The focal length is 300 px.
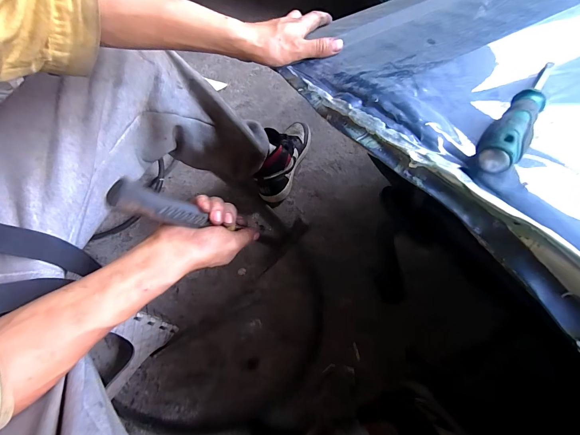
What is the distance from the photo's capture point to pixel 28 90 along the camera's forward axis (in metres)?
0.39

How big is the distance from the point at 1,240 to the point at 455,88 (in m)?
0.52

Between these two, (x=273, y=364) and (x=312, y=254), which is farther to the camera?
(x=312, y=254)

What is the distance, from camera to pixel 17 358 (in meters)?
0.26

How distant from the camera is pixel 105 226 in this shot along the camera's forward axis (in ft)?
2.60

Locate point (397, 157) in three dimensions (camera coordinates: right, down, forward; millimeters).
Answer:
(91, -51, 250)

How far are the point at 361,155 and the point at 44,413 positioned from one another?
0.82 metres

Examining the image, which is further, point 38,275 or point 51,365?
point 38,275

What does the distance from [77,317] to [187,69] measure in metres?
0.44

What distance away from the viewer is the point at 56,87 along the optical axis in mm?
393

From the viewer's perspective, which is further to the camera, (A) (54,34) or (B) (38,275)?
(B) (38,275)

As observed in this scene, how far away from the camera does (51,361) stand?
0.27 meters

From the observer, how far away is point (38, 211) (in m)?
0.36

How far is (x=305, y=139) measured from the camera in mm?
845

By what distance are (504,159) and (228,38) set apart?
0.31 m

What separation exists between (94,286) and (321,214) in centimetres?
55.0

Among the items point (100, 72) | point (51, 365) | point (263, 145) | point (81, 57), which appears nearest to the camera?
point (51, 365)

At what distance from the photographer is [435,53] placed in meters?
0.34

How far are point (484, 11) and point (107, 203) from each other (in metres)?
0.51

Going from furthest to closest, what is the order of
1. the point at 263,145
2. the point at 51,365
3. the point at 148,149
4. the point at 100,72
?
the point at 263,145, the point at 148,149, the point at 100,72, the point at 51,365

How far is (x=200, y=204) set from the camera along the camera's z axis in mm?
343

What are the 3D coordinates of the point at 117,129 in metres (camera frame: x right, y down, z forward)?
(-0.257, -0.131, 0.443)

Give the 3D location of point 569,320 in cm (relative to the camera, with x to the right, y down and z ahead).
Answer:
(17.2, 6.3, 18.2)
